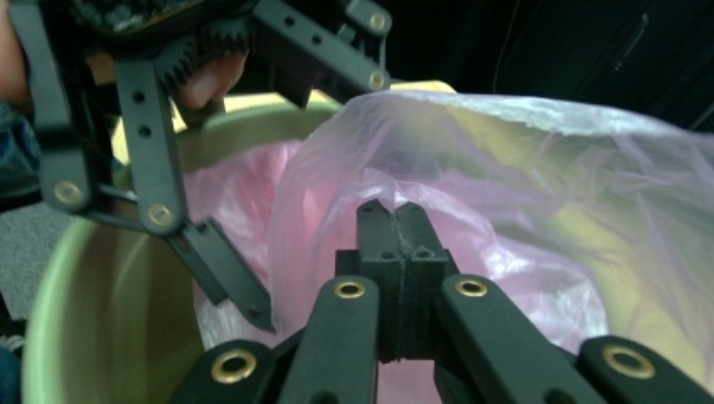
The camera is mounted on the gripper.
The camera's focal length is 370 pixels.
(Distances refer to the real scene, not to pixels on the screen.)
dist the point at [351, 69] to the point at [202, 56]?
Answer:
Around 1.9 inches.
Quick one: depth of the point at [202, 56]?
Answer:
Around 4.6 inches.
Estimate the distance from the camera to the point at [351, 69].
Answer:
Around 5.1 inches.
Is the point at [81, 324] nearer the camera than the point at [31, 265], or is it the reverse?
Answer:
The point at [81, 324].
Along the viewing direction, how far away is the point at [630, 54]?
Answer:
Around 56.0 inches.
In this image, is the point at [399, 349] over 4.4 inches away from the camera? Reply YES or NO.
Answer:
NO.
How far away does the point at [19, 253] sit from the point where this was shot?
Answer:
Around 38.2 inches.
